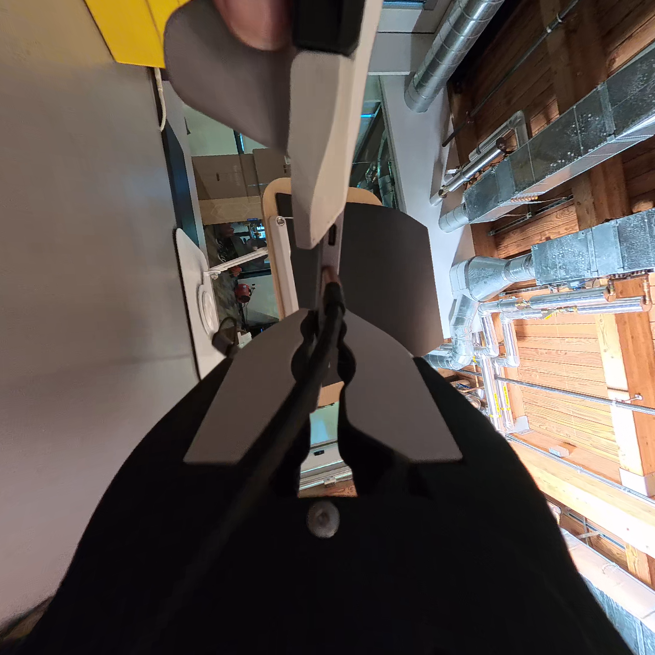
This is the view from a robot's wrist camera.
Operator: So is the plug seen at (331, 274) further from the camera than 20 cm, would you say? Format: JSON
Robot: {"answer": false}
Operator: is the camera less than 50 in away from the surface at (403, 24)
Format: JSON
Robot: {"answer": false}
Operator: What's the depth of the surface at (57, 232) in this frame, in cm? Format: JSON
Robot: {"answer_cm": 15.8}
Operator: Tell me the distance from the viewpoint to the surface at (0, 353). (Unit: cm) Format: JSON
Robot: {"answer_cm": 11.4}
